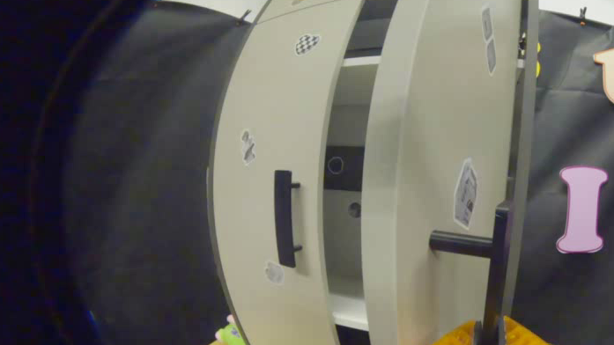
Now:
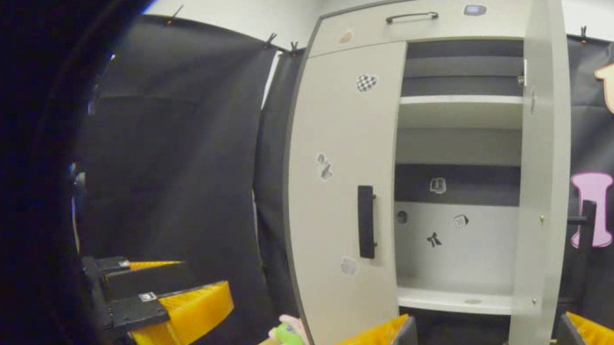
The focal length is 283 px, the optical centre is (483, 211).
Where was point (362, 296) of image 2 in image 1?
[294, 310]
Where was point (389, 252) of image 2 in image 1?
[317, 258]
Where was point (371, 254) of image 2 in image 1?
[291, 261]
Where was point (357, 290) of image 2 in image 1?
[288, 303]
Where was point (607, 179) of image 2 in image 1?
[601, 175]
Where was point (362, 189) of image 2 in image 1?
[279, 175]
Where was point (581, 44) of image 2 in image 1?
[580, 25]
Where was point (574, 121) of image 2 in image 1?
[566, 106]
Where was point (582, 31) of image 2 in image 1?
[581, 12]
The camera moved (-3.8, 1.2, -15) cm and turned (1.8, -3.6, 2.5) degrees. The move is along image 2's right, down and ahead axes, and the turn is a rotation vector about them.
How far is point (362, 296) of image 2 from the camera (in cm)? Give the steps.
In image 1: (294, 310)
Lens distortion: too large to triangulate
Estimated depth: about 53.8 cm
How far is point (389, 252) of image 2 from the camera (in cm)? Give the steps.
In image 1: (317, 258)
Lens distortion: too large to triangulate
Estimated depth: about 52.0 cm
